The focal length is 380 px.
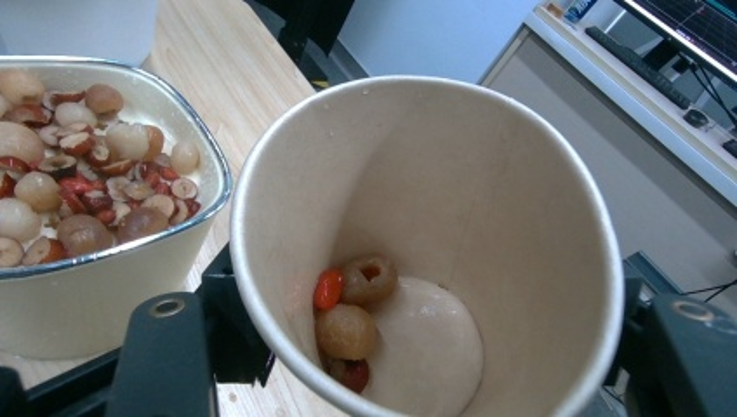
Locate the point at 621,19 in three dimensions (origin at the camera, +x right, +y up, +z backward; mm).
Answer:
(1137, 844, -1677)

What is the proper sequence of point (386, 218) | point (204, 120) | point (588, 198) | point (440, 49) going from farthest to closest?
point (440, 49) > point (204, 120) > point (386, 218) > point (588, 198)

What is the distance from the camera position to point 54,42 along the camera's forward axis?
31.4cm

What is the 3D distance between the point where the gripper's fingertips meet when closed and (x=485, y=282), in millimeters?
40

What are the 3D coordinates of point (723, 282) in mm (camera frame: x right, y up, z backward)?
(1002, -209, -1056)

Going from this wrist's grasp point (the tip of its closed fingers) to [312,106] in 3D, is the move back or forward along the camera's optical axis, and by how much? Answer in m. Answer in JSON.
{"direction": "back", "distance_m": 0.024}

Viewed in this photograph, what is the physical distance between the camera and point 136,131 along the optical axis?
0.22 metres

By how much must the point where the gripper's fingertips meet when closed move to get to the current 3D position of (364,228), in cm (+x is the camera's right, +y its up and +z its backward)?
(-1.0, -0.1, -3.3)

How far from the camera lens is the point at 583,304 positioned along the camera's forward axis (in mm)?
72

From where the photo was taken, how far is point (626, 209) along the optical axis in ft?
3.90

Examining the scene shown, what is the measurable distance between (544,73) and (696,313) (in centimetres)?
140.7

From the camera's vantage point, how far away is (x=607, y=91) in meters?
1.12

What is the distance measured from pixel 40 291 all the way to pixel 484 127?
0.648 ft

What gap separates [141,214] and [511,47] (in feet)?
4.62

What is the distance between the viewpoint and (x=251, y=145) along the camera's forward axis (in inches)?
17.17

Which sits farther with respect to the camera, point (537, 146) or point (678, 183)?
point (678, 183)

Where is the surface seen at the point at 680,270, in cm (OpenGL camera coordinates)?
(93.8, -18.6, -112.2)

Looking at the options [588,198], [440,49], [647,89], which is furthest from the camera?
[440,49]

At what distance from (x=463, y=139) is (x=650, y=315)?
0.06 meters

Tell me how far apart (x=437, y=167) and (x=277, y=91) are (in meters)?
0.46

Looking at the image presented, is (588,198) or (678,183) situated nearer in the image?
(588,198)

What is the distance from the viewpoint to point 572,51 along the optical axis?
1.17 metres

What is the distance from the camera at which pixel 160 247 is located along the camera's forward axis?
7.48 inches

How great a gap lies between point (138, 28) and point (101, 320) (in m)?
0.31

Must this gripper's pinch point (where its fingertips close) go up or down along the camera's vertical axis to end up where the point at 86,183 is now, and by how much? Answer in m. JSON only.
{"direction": "up", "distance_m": 0.020}

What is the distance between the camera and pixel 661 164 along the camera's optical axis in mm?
1092
